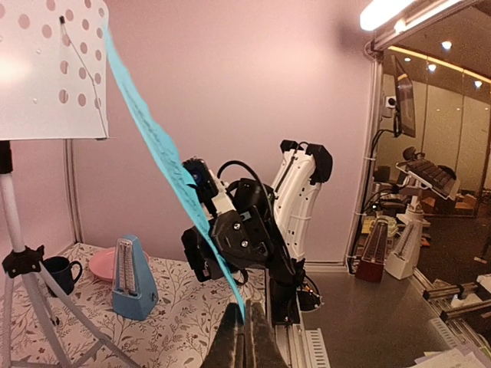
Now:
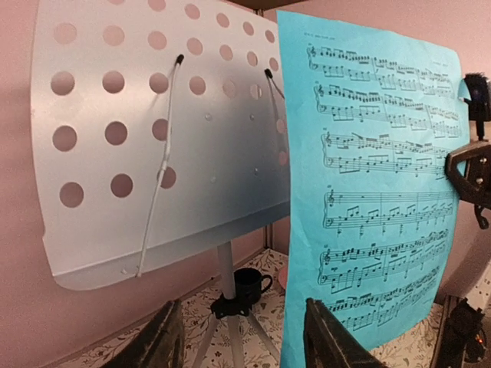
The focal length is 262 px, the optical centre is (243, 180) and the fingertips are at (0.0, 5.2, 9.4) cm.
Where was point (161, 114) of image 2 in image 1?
out of view
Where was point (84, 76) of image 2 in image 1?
out of view
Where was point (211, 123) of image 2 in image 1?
[1, 44]
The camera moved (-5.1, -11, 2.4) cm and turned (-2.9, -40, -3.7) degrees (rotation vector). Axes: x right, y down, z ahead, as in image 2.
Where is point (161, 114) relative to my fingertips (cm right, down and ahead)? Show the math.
Match in image 1: out of view, so can't triangulate
Depth ≈ 21.9 cm
Right of the camera ≈ -7.2 cm
Down from the camera ≈ -5.9 cm
From the fingertips = (right, down, depth) - fingertips = (-7.2, -5.9, 21.9) - (0.0, 5.2, 9.4) = (-7.2, -11.1, 12.5) cm
Is that point where the fingertips would close? no
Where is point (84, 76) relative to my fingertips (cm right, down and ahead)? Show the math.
Match in image 1: out of view, so can't triangulate
Depth ≈ 16.6 cm
Right of the camera ≈ -12.2 cm
Down from the camera ≈ -8.1 cm
From the fingertips = (right, down, depth) - fingertips = (-12.2, -8.1, 16.6) - (0.0, 5.2, 9.4) = (-12.2, -13.3, 7.2) cm
Is that point where the fingertips would close? no
